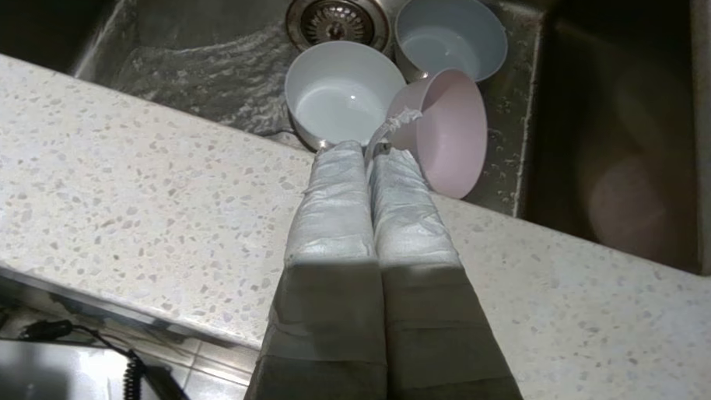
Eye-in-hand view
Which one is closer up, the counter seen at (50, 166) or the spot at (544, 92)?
the counter seen at (50, 166)
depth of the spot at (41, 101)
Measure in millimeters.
235 mm
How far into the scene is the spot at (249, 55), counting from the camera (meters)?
0.544 m
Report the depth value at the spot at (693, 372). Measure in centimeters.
25.0 cm
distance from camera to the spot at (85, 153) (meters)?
0.230 m
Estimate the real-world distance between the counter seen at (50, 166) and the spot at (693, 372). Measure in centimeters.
32.0 cm
